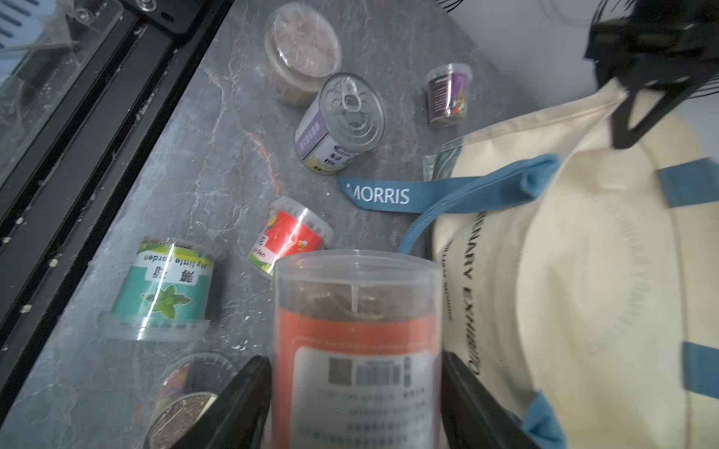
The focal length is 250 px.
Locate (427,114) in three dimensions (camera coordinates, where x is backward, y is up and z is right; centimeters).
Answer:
(-41.6, 16.8, 12.4)

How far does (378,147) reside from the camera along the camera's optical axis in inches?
14.16

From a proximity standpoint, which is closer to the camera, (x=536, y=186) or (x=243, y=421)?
(x=243, y=421)

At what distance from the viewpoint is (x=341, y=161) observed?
0.269 metres

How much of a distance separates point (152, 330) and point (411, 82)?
43.4 centimetres

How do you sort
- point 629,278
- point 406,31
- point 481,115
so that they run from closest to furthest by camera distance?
point 629,278, point 406,31, point 481,115

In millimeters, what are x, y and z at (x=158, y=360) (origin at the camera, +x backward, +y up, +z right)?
(-221, -113, -171)

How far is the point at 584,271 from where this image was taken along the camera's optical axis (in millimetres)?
304

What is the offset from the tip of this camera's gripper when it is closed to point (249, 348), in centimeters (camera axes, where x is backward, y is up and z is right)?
(-16.0, -6.8, -10.5)

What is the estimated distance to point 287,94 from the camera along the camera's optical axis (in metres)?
0.271

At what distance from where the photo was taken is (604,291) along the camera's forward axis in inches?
11.46

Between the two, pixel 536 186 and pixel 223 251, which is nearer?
pixel 536 186

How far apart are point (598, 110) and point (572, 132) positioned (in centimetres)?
2.1

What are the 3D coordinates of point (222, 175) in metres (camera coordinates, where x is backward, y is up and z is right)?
(-0.260, 0.046, -0.134)

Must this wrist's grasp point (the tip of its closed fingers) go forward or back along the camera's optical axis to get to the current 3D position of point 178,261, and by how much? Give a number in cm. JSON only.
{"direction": "forward", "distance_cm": 9.5}

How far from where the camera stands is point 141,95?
23.4 centimetres

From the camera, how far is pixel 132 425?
20.8cm

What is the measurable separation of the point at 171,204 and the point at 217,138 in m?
0.076

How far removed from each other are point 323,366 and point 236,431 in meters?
0.029

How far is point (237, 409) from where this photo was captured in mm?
68

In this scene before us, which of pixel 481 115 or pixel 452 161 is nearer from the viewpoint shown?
pixel 452 161

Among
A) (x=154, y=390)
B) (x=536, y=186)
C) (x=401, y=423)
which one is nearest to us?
(x=401, y=423)

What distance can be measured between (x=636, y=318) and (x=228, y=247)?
0.440 m

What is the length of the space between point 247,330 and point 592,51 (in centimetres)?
42.5

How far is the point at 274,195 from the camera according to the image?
0.931 feet

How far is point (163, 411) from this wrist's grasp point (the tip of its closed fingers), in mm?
164

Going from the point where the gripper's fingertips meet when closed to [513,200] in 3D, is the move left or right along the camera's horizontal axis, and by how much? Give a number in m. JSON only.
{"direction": "right", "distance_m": 0.122}
